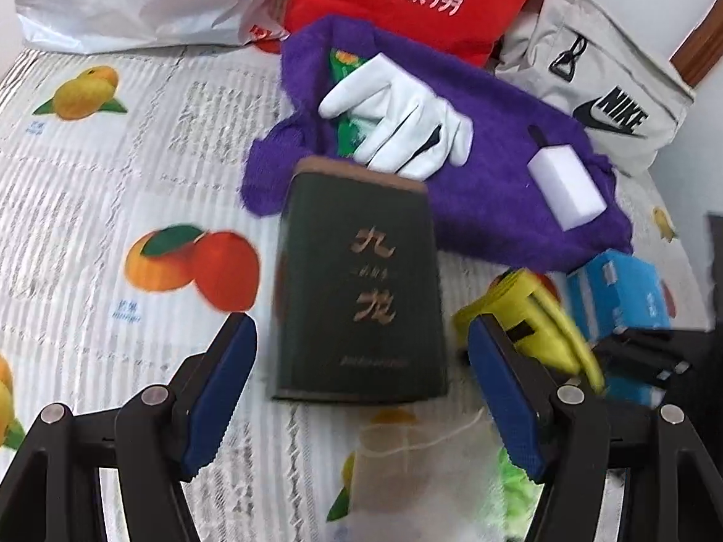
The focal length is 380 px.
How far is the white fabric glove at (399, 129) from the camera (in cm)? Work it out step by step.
Physical size ≈ 9.5 cm
Endpoints: (339, 82), (442, 163)
Size in pixels = √((442 - 339)² + (163 - 82)²) = 131 px
Distance = focal length × physical size / size in pixels = 380 × 9.5 / 131 = 27.6 cm
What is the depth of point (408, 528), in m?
0.162
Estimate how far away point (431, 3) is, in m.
0.321
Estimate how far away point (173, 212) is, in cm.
21.7
